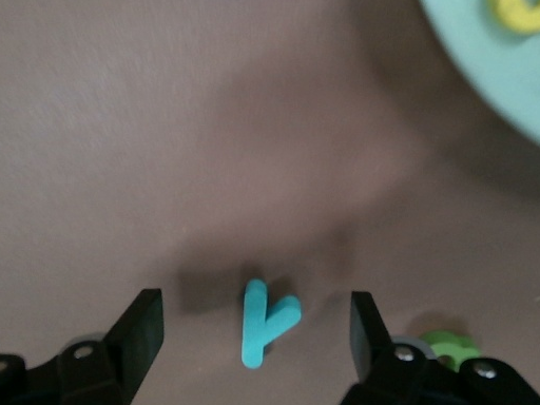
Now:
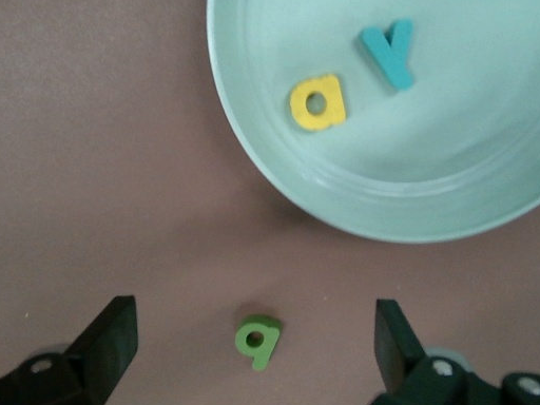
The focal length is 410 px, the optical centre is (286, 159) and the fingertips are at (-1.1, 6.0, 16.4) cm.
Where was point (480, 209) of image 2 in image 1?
out of view
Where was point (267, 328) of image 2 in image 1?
[461, 349]
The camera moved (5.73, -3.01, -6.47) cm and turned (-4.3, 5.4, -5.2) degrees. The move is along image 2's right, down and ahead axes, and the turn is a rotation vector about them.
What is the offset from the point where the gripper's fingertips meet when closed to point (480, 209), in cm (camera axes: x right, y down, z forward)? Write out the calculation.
Same point in image 1: out of view, so can't triangulate
Estimated depth ≈ 20.6 cm
Right of the camera = (x - centre x) × depth / focal length = (480 - 286) × 20.6 / 410 = 9.7 cm
Down from the camera = (y - centre y) × depth / focal length = (209 - 159) × 20.6 / 410 = 2.5 cm
From the fingertips = (right, down, depth) - fingertips = (9.7, 2.5, 20.6) - (-1.1, 6.0, 16.4) = (10.8, -3.5, 4.2) cm
Is that point where the fingertips would close? no
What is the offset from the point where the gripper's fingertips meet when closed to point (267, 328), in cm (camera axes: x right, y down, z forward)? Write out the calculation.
Same point in image 1: (461, 349)
Lens distortion: small
With the camera's turn undone = (461, 349) rotated by (4.3, -5.4, 5.2) degrees = (397, 320)
Parallax in x = 397 - 267 = 130 px
Pixels from centre = 397 - 286 = 111 px
Depth = (focal length × move right - pixels from centre × move ahead) / parallax = (410 × 5.73 - 111 × (-6.47)) / 130 = (2349.3 - (-718.17)) / 130 = 3067.47 / 130 = 23.6 cm
Right of the camera = (x - centre x) × depth / focal length = (267 - 286) × 23.6 / 410 = -1.1 cm
Down from the camera = (y - centre y) × depth / focal length = (328 - 159) × 23.6 / 410 = 9.7 cm
From the fingertips = (right, down, depth) - fingertips = (-1.1, 9.7, 23.6) - (-1.1, 6.0, 16.4) = (0.0, 3.7, 7.2) cm
Is that point where the fingertips would close? no
